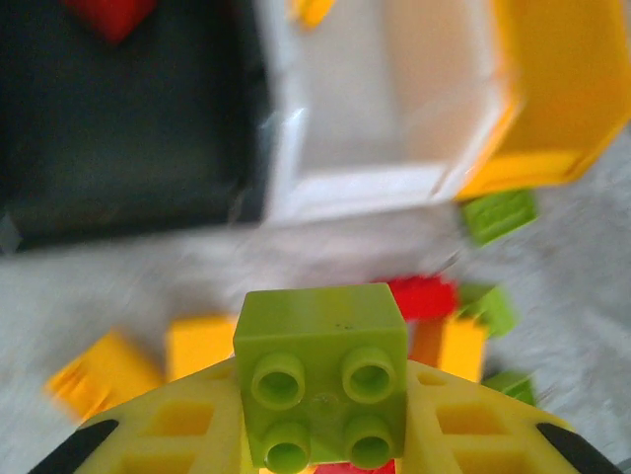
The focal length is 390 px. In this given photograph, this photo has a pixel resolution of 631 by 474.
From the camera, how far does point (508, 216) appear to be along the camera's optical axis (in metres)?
0.284

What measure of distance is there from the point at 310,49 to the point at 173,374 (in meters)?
0.201

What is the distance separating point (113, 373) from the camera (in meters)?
0.165

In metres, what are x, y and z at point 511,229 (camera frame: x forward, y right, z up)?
(0.283, 0.140, 0.006)

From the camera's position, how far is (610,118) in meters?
0.252

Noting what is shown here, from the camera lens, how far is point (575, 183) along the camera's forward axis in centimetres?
33.2

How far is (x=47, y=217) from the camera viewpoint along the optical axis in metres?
0.151

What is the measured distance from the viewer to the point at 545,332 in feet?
1.009

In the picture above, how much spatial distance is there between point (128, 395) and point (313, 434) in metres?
0.126

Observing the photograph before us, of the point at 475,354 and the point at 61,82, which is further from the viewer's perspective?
the point at 475,354

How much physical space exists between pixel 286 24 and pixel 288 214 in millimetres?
85

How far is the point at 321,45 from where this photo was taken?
245mm

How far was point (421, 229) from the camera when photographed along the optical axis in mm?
269

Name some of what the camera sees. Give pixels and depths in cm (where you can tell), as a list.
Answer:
- red lego (108, 12)
- black bin (119, 119): 19.9 cm
- lime green lego (321, 370): 7.0 cm

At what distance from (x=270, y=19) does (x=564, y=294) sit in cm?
30.9

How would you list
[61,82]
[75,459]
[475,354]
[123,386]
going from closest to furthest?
[75,459] → [123,386] → [61,82] → [475,354]

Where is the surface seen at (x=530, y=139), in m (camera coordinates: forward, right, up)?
(0.306, 0.168, 0.078)

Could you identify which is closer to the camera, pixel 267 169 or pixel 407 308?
pixel 267 169
